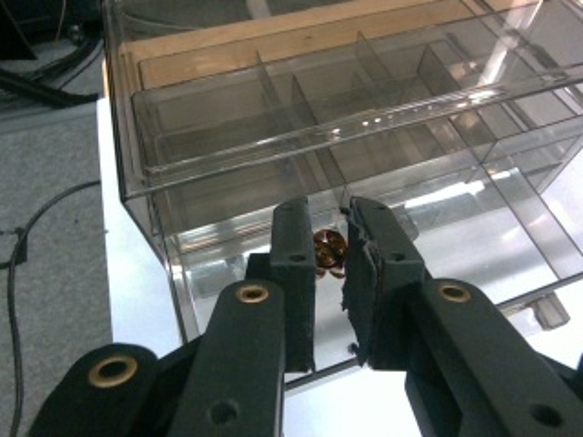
- the spot at pixel <556, 201> distance from lens: 10.3 inches.
- depth of the spot at pixel <55, 39>: 49.7 inches.
- the spot at pixel <101, 304> z-depth: 34.9 inches.
- the spot at pixel <163, 330> observed depth: 8.8 inches.
- the spot at pixel <381, 399> to the spot at pixel <418, 299> dist: 6.0 inches.
